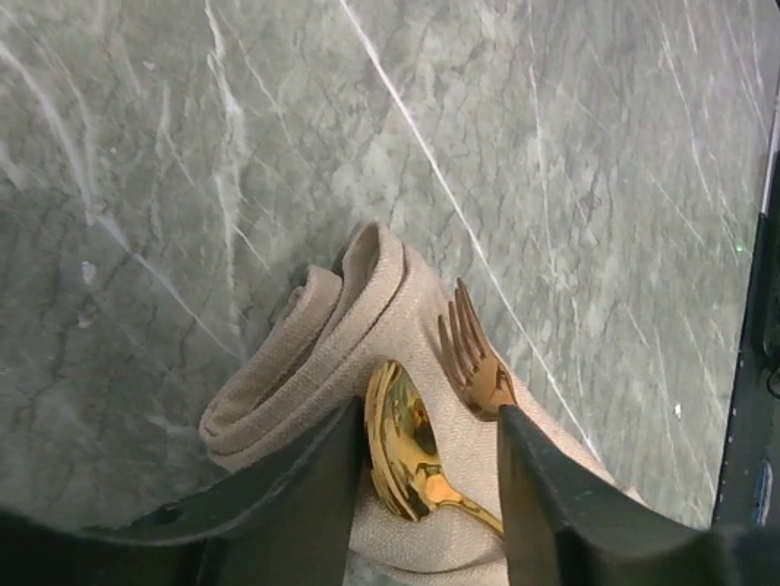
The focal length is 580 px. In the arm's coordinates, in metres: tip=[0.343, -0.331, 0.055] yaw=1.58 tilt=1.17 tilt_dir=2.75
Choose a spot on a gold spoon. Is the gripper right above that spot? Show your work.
Gold spoon: at (410, 481)
Spot straight below the gripper: (410, 417)
Offset right in the picture ≈ 0.005 m
Offset up in the picture ≈ -0.018 m
Picture right, in the arm's axes = (cos(yaw), sin(yaw)) = (cos(1.58), sin(1.58)) = (-0.009, 1.000)
Picture up, in the arm's axes = (-sin(yaw), cos(yaw)) = (-1.000, -0.009)
Move = offset right · picture right + offset up · picture up = 0.005 · (-0.009, 1.000) + (-0.018) · (-1.000, -0.009) = (0.018, 0.005) m
Target = tip + move = (0.343, -0.331) + (0.018, 0.005) = (0.361, -0.326) m
Distance to move = √(0.018² + 0.005²) = 0.019 m
Lined up (within 0.02 m)? 0.019 < 0.02, so yes
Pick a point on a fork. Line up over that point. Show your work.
Fork: at (480, 381)
Spot straight below the gripper: (410, 417)
Offset right in the picture ≈ 0.046 m
Offset up in the picture ≈ 0.013 m
Picture right, in the arm's axes = (cos(yaw), sin(yaw)) = (cos(1.58), sin(1.58)) = (-0.009, 1.000)
Picture up, in the arm's axes = (-sin(yaw), cos(yaw)) = (-1.000, -0.009)
Move = offset right · picture right + offset up · picture up = 0.046 · (-0.009, 1.000) + 0.013 · (-1.000, -0.009) = (-0.013, 0.046) m
Target = tip + move = (0.343, -0.331) + (-0.013, 0.046) = (0.330, -0.285) m
Distance to move = √((-0.013)² + 0.046²) = 0.048 m
Lined up before the move (within 0.02 m)? 0.048 ≥ 0.02, so no
